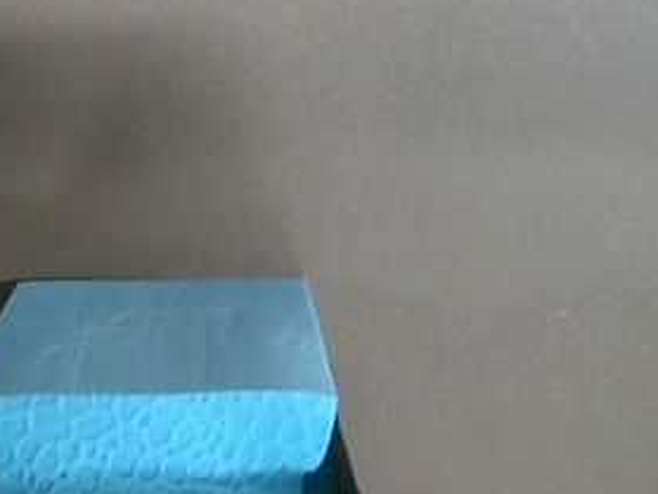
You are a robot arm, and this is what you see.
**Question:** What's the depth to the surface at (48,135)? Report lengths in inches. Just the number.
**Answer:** 6.9

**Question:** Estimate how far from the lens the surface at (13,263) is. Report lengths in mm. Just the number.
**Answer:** 182

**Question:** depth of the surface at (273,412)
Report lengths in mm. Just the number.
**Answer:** 133

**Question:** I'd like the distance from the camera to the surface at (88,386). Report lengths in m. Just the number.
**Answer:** 0.132

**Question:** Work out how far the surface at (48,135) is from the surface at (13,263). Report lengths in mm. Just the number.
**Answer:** 28

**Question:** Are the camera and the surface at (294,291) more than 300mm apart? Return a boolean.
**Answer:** False

